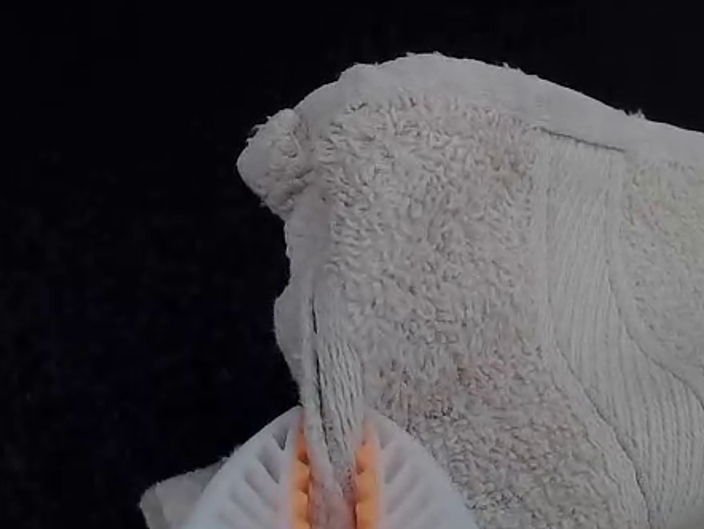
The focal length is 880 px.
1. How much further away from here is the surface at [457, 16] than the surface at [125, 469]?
3.5 in
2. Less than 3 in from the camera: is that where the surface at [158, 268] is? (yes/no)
no
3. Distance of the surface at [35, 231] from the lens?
8.1 in
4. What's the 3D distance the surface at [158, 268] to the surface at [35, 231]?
1.3 in
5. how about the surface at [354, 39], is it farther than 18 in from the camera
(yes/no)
no
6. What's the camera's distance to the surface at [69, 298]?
7.8 in
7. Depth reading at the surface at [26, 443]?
7.1 in
